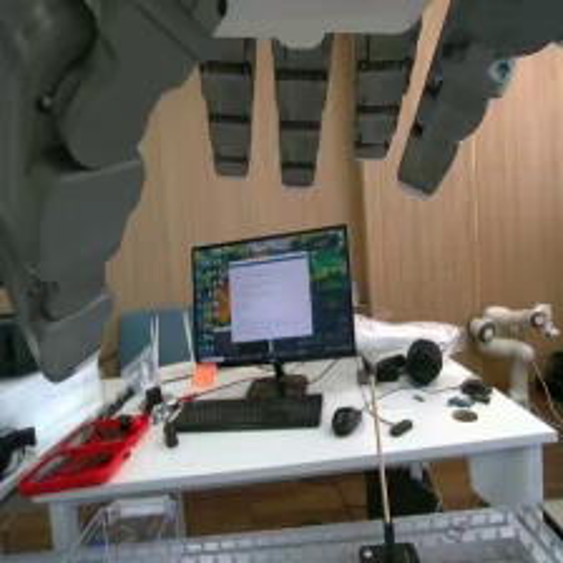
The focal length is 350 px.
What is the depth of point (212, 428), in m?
0.943
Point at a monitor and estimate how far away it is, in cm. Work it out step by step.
Pixel: (280, 300)
Opposite edges: (195, 307), (350, 297)
Apparent span = sqrt((350 - 195)^2 + (307 - 297)^2) = 155 px
True span ≈ 51.9 cm
Distance from the camera = focal length * true span / apparent span = 350 * 51.9 / 155 = 117.2 cm
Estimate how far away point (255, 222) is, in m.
2.752
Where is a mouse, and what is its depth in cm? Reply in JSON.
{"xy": [345, 420], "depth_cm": 84.2}
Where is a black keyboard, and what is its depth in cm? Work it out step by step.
Pixel: (305, 410)
Opposite edges: (176, 418), (319, 411)
Apparent span = sqrt((319 - 176)^2 + (418 - 411)^2) = 143 px
True span ≈ 41.9 cm
Distance from the camera = focal length * true span / apparent span = 350 * 41.9 / 143 = 102.6 cm
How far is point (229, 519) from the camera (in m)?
1.941
